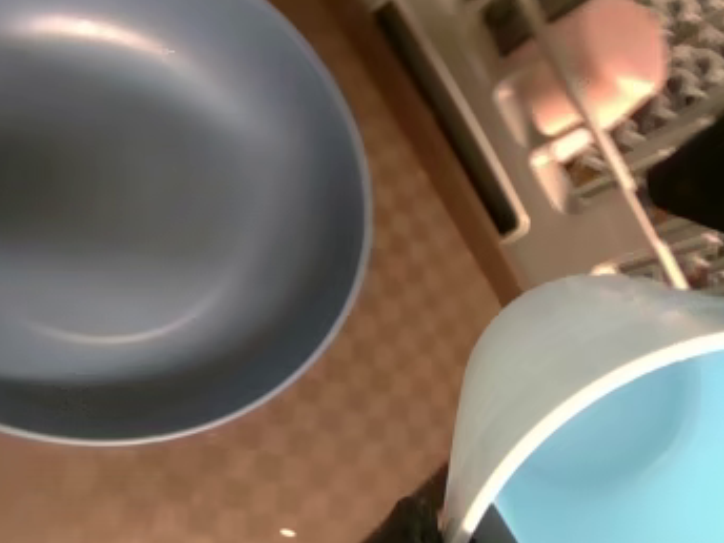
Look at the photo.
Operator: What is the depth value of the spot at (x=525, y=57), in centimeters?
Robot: 33.9
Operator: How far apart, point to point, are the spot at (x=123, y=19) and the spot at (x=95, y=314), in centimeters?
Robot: 12.9
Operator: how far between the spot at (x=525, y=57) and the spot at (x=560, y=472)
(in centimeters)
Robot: 24.6
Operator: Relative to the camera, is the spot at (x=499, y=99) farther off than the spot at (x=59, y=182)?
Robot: yes
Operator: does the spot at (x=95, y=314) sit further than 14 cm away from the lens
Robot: yes
